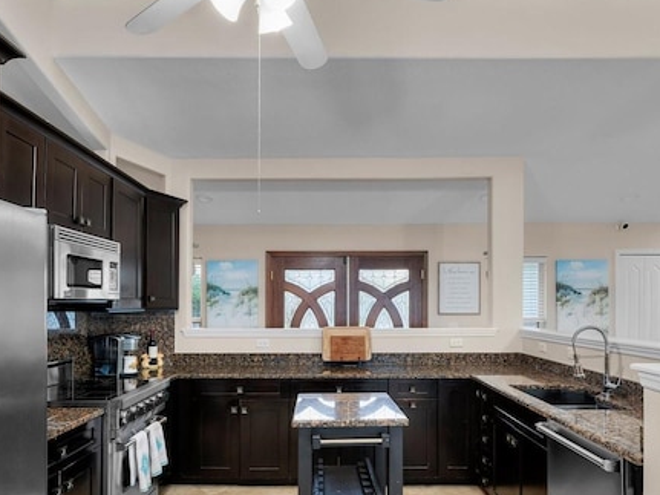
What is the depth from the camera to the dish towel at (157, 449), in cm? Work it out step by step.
Opposite edges: (154, 421), (160, 474)
Physical size across the line of sight: about 34.6 cm
Size in pixels = sqrt((160 - 154)^2 + (474 - 421)^2) = 53 px
Focal length: about 460 px
Distance = focal length * physical size / size in pixels = 460 * 34.6 / 53 = 300.3 cm
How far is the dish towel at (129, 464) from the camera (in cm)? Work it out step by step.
Opposite edges: (127, 443), (130, 487)
Physical size across the line of sight: about 25.7 cm
Size in pixels = sqrt((130 - 127)^2 + (487 - 443)^2) = 44 px
Distance = focal length * physical size / size in pixels = 460 * 25.7 / 44 = 268.7 cm
